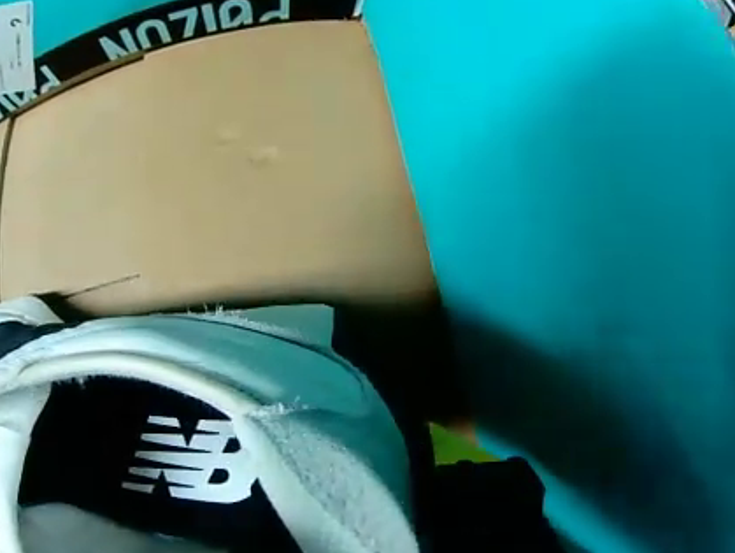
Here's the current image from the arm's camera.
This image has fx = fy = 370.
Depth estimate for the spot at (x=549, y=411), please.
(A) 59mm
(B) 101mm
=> (B) 101mm
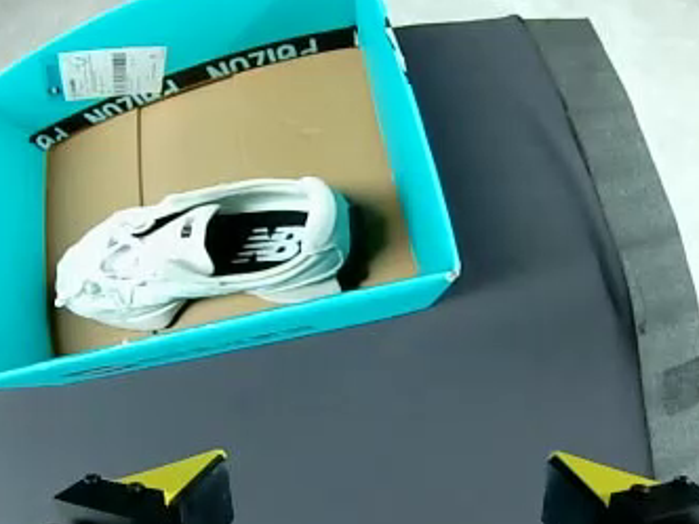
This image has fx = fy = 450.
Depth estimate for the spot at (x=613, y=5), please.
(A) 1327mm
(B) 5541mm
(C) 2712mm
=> (A) 1327mm
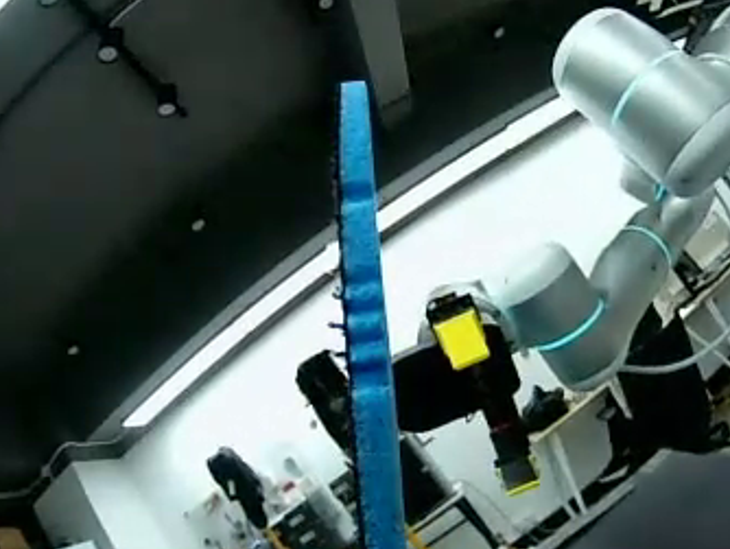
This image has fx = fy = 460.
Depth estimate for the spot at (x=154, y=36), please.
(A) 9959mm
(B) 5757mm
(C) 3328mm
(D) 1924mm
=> (D) 1924mm
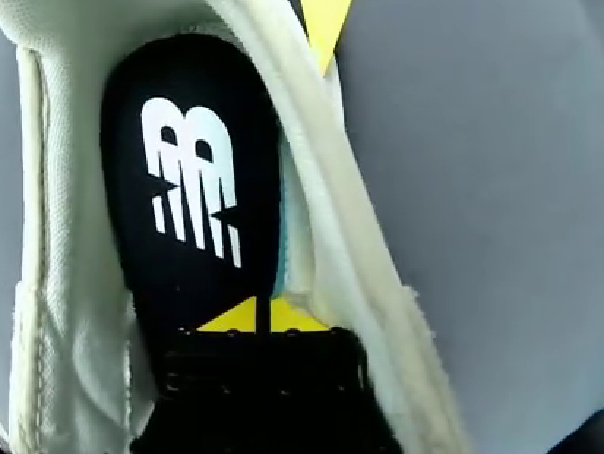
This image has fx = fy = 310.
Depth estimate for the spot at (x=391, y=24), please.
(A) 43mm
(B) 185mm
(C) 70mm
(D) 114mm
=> (D) 114mm
